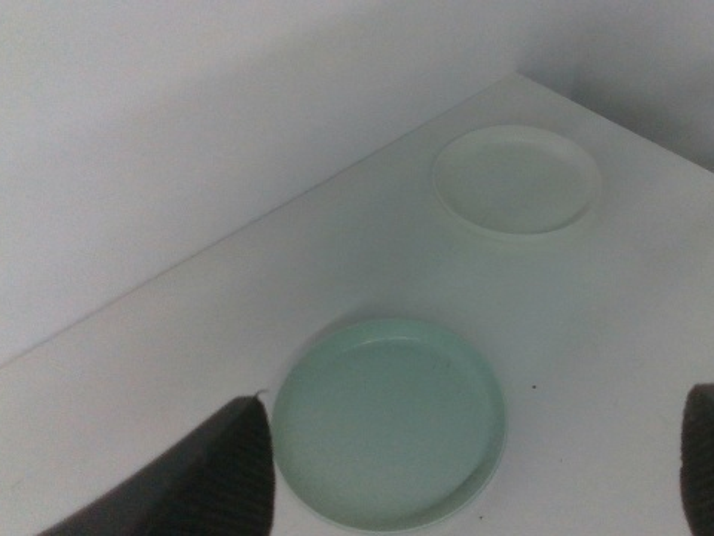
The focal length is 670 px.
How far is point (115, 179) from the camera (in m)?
0.577
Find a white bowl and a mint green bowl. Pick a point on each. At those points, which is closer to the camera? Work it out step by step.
White bowl: pixel (515, 177), depth ≈ 77.3 cm
Mint green bowl: pixel (387, 422), depth ≈ 57.1 cm
Depths: 57.1 < 77.3
Closer: mint green bowl
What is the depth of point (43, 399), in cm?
58.5
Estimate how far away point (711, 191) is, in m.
0.761
